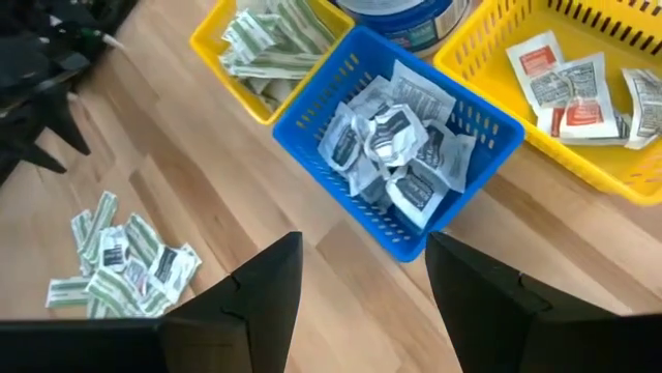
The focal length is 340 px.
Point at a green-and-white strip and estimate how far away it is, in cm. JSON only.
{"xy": [67, 294], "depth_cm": 41.8}
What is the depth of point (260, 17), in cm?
30.9
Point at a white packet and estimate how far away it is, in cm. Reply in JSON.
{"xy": [417, 92], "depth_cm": 25.0}
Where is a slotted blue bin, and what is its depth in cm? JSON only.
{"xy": [362, 60], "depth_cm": 28.2}
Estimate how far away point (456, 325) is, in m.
0.084
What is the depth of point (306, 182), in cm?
32.1
